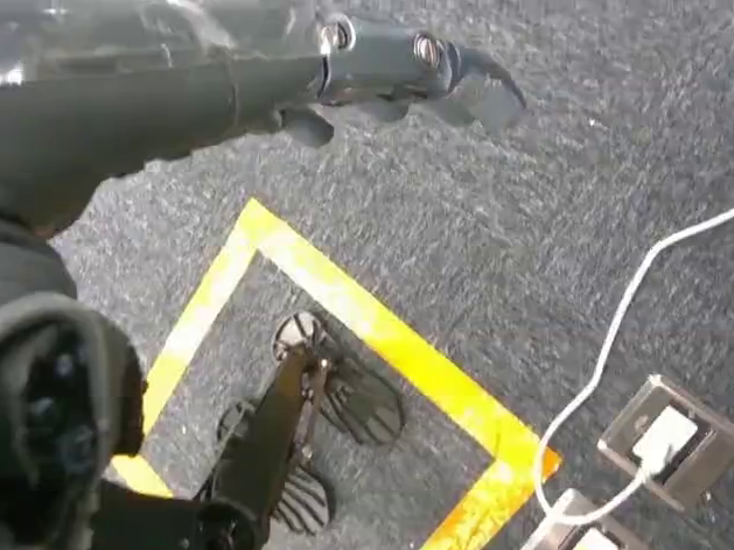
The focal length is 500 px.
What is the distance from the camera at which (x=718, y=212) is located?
646 mm

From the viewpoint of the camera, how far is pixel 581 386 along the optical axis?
71.5 cm

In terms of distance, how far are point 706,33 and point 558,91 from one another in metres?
0.21

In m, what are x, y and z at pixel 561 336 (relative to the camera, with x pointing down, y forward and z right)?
(0.091, 0.724, 0.291)

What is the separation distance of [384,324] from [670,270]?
0.44 meters

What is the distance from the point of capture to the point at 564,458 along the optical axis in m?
0.73

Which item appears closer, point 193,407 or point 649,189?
point 649,189

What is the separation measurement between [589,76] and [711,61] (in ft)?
0.52

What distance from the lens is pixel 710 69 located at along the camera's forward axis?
2.124ft

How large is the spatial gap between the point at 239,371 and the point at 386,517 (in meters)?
0.37

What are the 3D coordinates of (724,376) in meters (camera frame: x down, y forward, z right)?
(0.141, 0.645, 0.491)

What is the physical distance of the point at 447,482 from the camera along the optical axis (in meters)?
0.81

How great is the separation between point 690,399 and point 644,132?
0.38 m

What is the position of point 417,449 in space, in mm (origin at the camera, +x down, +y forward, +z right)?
(293, 831, 85)

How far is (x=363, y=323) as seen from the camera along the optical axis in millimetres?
855

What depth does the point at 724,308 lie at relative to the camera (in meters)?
0.64

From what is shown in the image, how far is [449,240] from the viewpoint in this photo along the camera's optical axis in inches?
30.81

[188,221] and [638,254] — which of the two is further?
[188,221]

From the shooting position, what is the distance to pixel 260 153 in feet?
2.96

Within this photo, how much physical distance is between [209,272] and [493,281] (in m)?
0.53

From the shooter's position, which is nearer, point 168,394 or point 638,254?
point 638,254
